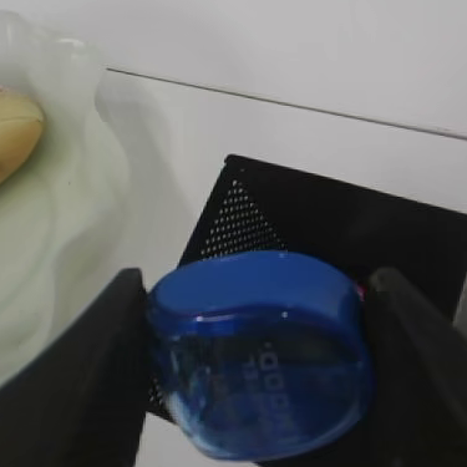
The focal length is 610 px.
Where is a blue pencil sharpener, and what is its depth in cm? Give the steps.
Pixel: (262, 355)
Endpoints: (158, 371), (361, 340)
Span in the image = √((361 − 158)² + (371 − 340)²) = 205 px
Physical span ≈ 3.6 cm
Depth = focal length × physical span / span in the image = 610 × 3.6 / 205 = 10.7 cm
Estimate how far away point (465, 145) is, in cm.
27.3
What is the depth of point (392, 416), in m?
0.102
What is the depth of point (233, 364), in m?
0.106
